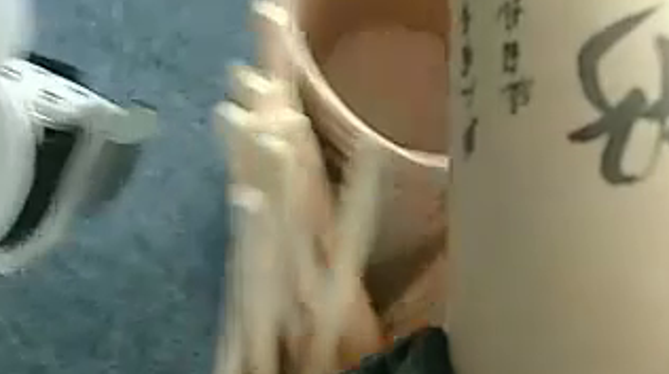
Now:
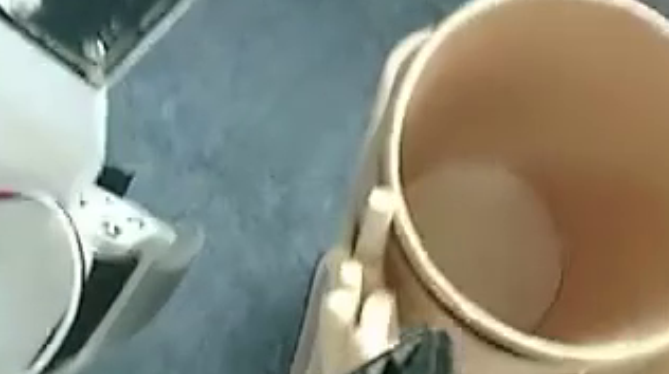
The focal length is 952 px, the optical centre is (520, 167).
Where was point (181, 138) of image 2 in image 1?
[130, 41]
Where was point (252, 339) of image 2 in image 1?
[226, 224]
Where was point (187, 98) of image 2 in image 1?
[131, 1]
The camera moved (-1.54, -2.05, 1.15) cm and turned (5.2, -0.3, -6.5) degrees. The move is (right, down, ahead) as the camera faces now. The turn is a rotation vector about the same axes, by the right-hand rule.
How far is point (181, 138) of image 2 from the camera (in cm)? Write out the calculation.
Same point in image 1: (130, 41)
Lens distortion: small
With the camera's turn undone = (130, 41) rotated by (-5.2, 0.3, 6.5) degrees = (151, 86)
Disparity in y = 86 - 138 = -52 px
Pixels from centre = 86 - 167 = -81 px
Depth = (focal length * move down - pixels from centre * move ahead) / disparity = (952 * (-2.05) - (-81) * 1.15) / (-52) = (-1951.6 - (-93.15)) / (-52) = -1858.45 / (-52) = 35.7 cm
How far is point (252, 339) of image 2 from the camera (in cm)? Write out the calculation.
Same point in image 1: (226, 224)
Lens distortion: small
With the camera's turn undone = (226, 224) rotated by (-5.2, 0.3, 6.5) degrees = (220, 277)
Disparity in y = 277 - 339 = -62 px
Pixels from centre = 277 - 167 = 110 px
Depth = (focal length * move down - pixels from centre * move ahead) / disparity = (952 * (-2.05) - 110 * 1.15) / (-62) = (-1951.6 - 126.5) / (-62) = -2078.1 / (-62) = 33.5 cm
